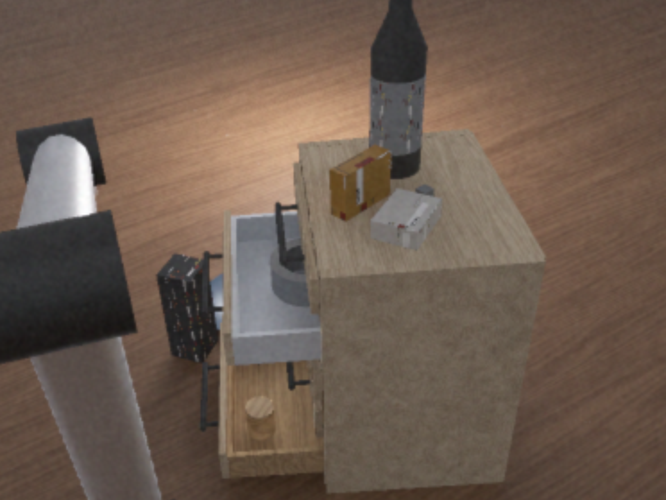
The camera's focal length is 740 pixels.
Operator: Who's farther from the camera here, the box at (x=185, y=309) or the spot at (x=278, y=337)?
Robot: box at (x=185, y=309)
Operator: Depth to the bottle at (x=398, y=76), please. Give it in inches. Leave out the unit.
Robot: 39.7
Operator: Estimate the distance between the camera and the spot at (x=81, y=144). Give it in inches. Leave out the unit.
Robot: 41.1
